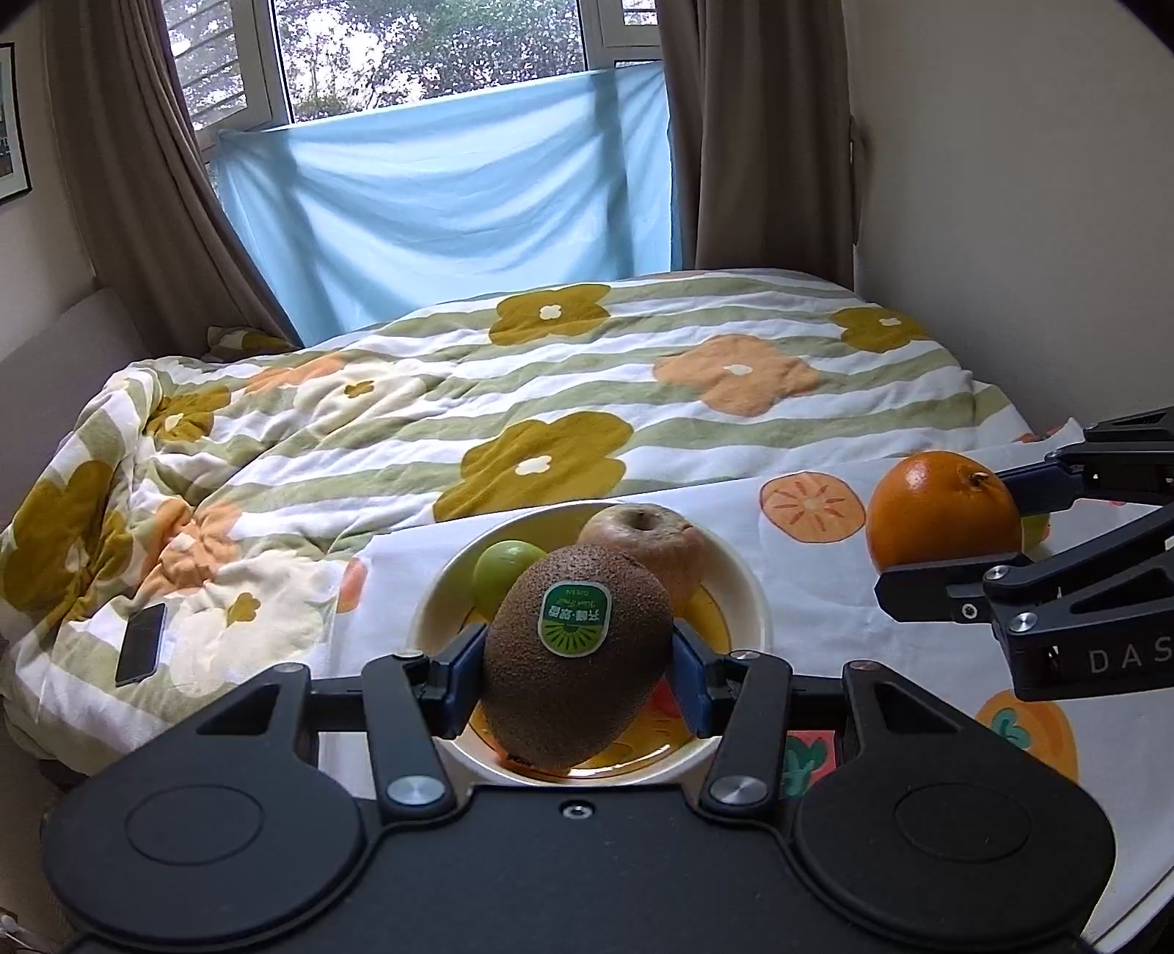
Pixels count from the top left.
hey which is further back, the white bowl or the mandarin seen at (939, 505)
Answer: Farther: the white bowl
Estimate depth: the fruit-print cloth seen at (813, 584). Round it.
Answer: Roughly 33 cm from the viewpoint.
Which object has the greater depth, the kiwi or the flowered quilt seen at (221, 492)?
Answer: The flowered quilt is the farther one.
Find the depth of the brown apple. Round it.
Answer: I'd estimate 28 cm.
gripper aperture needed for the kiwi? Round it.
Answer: That'd be about 4 cm.
